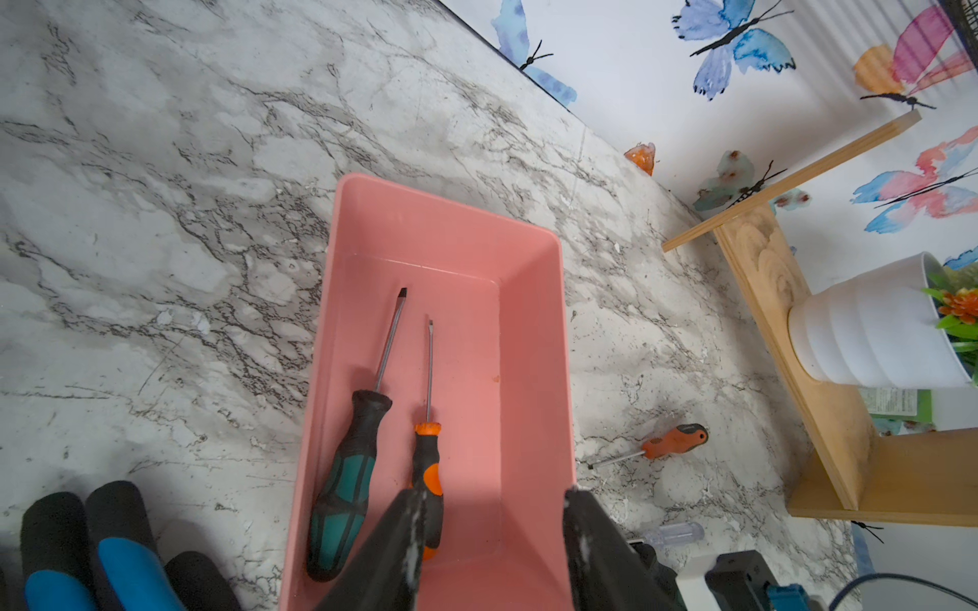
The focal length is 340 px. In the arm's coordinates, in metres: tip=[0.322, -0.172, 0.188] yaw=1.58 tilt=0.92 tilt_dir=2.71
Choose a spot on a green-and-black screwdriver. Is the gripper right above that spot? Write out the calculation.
Green-and-black screwdriver: pixel (345, 485)
Spot straight below the gripper: (378, 468)
Gap right in the image: about -0.020 m
Gap up in the image: about -0.008 m
Image right, in the arm's axes = (cos(yaw), sin(yaw)) = (cos(1.58), sin(1.58)) = (-0.009, 1.000)
Image up, in the arm's axes = (-sin(yaw), cos(yaw)) = (-1.000, -0.009)
Move = gap right * image right + gap up * image up = -0.020 * (-0.009, 1.000) + (-0.008) * (-1.000, -0.009) = (0.008, -0.020) m
Target = tip + move = (0.322, -0.172) + (0.008, -0.020) = (0.330, -0.192) m
Length of the move = sqrt(0.008^2 + (-0.020)^2) = 0.022 m
Lined up (within 0.02 m)? 0.022 >= 0.02, so no
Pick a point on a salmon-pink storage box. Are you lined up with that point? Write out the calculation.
Salmon-pink storage box: pixel (534, 370)
Spot straight below the gripper: (378, 468)
Gap right in the image: about 0.101 m
Gap up in the image: about 0.062 m
Image right, in the arm's axes = (cos(yaw), sin(yaw)) = (cos(1.58), sin(1.58)) = (-0.009, 1.000)
Image up, in the arm's axes = (-sin(yaw), cos(yaw)) = (-1.000, -0.009)
Move = gap right * image right + gap up * image up = 0.101 * (-0.009, 1.000) + 0.062 * (-1.000, -0.009) = (-0.063, 0.100) m
Target = tip + move = (0.322, -0.172) + (-0.063, 0.100) = (0.259, -0.072) m
Length of the move = sqrt((-0.063)^2 + 0.100^2) = 0.118 m
Lined up (within 0.02 m)? 0.118 >= 0.02, so no
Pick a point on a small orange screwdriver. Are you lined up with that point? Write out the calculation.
Small orange screwdriver: pixel (672, 439)
Spot straight below the gripper: (378, 468)
Gap right in the image: about 0.297 m
Gap up in the image: about 0.015 m
Image right, in the arm's axes = (cos(yaw), sin(yaw)) = (cos(1.58), sin(1.58)) = (-0.009, 1.000)
Image up, in the arm's axes = (-sin(yaw), cos(yaw)) = (-1.000, -0.009)
Move = gap right * image right + gap up * image up = 0.297 * (-0.009, 1.000) + 0.015 * (-1.000, -0.009) = (-0.018, 0.297) m
Target = tip + move = (0.322, -0.172) + (-0.018, 0.297) = (0.304, 0.125) m
Length of the move = sqrt((-0.018)^2 + 0.297^2) = 0.298 m
Lined up (within 0.02 m)? 0.298 >= 0.02, so no
